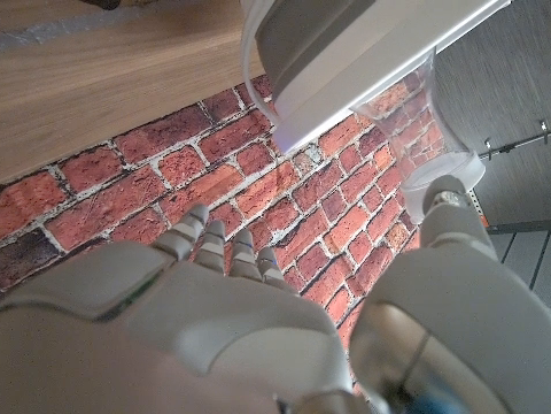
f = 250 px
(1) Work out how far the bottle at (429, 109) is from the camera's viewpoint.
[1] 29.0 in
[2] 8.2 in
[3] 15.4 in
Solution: 2
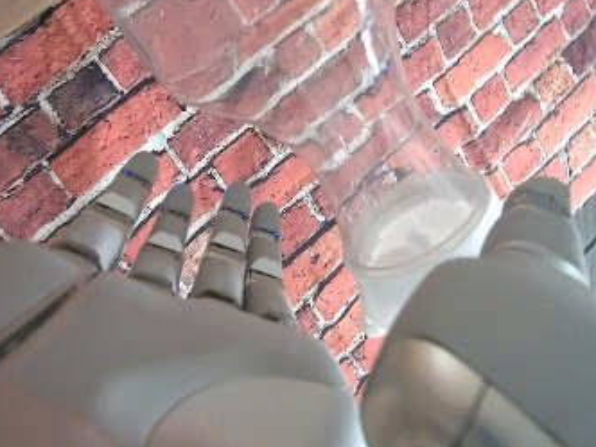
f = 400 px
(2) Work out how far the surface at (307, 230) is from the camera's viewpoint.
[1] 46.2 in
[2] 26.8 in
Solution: 2
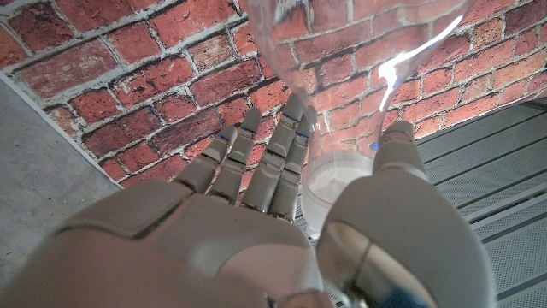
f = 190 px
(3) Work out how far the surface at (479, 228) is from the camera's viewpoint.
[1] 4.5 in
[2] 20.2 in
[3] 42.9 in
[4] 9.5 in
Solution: 3
